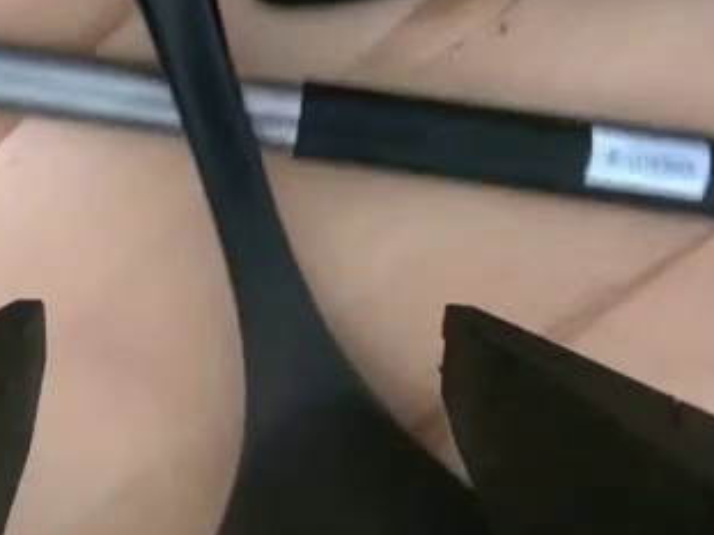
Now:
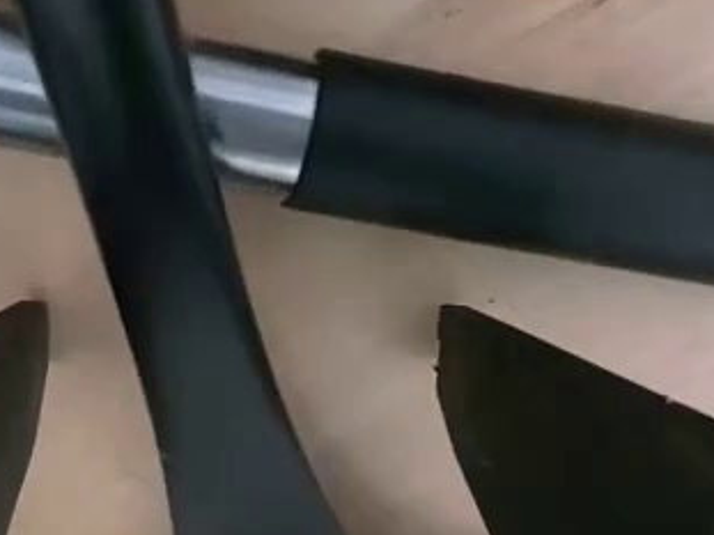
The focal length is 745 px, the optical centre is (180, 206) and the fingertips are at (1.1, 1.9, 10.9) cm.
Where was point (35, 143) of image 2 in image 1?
[163, 131]
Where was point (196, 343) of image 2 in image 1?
[255, 243]
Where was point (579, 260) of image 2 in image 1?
[449, 181]
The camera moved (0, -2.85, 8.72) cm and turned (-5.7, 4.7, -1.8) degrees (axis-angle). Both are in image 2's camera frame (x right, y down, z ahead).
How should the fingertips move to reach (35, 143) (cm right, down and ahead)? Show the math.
In image 1: (163, 131)
Lens distortion: small
Corrected for the turn = (163, 131) rotated by (5.7, -4.7, 1.8) degrees = (104, 53)
Disparity in y = 53 - 143 = -90 px
Pixels from centre = 53 - 206 = -153 px
Depth = (focal length * move down - pixels from centre * move ahead) / disparity = (745 * (-2.85) - (-153) * 8.72) / (-90) = (-2123.25 - (-1334.16)) / (-90) = -789.09 / (-90) = 8.8 cm
Right of the camera = (x - centre x) * depth / focal length = (35 - 180) * 8.8 / 745 = -1.7 cm
Down from the camera = (y - centre y) * depth / focal length = (143 - 206) * 8.8 / 745 = -0.7 cm
Offset = (right, down, depth) - fingertips = (-1.7, -0.7, 8.8) - (1.1, 1.9, 10.9) = (-2.8, -2.6, -2.1) cm
Between the fingers? no
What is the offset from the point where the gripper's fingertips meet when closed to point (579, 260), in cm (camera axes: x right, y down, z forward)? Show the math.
In image 1: (449, 181)
Lens distortion: small
Corrected for the turn = (449, 181) rotated by (5.7, -4.7, 1.8) degrees = (385, 115)
Disparity in x = 385 - 579 = -194 px
Pixels from centre = 385 - 180 = 205 px
Depth = (focal length * move right - pixels from centre * move ahead) / disparity = (745 * 0 - 205 * 8.72) / (-194) = (0 - 1787.6) / (-194) = -1787.6 / (-194) = 9.2 cm
Right of the camera = (x - centre x) * depth / focal length = (579 - 180) * 9.2 / 745 = 4.9 cm
Down from the camera = (y - centre y) * depth / focal length = (260 - 206) * 9.2 / 745 = 0.7 cm
Offset = (right, down, depth) - fingertips = (4.9, 0.7, 9.2) - (1.1, 1.9, 10.9) = (3.8, -1.2, -1.7) cm
Between the fingers? maybe
